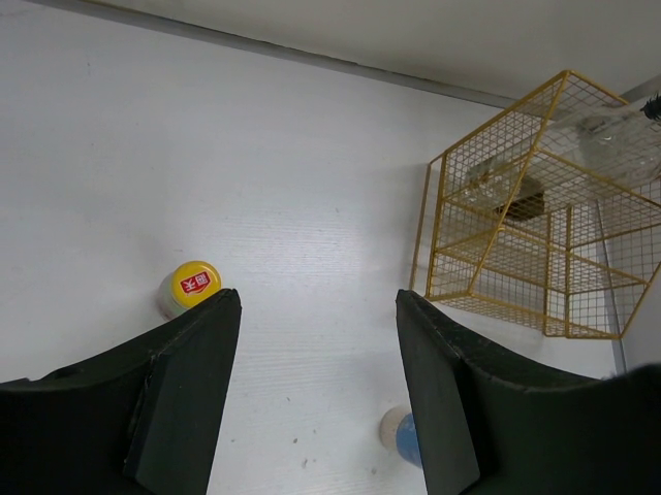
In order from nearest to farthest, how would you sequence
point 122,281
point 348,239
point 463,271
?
point 122,281 → point 348,239 → point 463,271

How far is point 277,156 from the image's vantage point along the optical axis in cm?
51.6

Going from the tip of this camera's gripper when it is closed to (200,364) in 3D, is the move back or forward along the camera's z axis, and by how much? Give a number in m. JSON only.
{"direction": "back", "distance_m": 0.041}

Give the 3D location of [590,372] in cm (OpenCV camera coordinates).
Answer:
(41.9, 19.5, 65.2)

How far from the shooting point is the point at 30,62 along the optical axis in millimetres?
428

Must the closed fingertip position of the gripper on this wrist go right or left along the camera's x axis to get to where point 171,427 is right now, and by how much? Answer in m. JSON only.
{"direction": "left", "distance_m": 0.030}

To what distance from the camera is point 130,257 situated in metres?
0.429

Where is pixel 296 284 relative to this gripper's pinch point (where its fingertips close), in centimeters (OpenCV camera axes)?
(-3.8, 2.1, 34.4)

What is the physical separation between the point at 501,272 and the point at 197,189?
0.445 meters

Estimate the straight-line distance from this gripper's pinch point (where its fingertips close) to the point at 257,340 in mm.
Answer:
335

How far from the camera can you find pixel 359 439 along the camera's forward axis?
48.6 cm

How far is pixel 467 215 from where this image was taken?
60.2cm

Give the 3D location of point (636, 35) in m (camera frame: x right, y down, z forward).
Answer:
(0.448, -0.322, 0.591)

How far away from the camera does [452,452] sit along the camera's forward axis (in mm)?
83

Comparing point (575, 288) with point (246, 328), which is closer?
point (246, 328)

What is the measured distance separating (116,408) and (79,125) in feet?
1.536

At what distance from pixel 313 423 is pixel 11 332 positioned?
0.320 metres

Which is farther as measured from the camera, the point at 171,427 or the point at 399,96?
the point at 399,96

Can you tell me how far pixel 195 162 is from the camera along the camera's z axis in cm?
47.5

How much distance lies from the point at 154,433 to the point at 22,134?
46.5cm

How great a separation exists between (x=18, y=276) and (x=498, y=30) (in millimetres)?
653

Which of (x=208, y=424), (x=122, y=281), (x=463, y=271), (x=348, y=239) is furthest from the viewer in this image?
(x=463, y=271)

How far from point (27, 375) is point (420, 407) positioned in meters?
0.415

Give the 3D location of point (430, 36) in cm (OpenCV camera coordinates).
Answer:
(13.5, -30.4, 56.1)

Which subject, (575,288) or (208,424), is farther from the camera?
(575,288)

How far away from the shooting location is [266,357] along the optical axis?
1.519 ft

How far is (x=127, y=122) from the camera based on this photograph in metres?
0.454
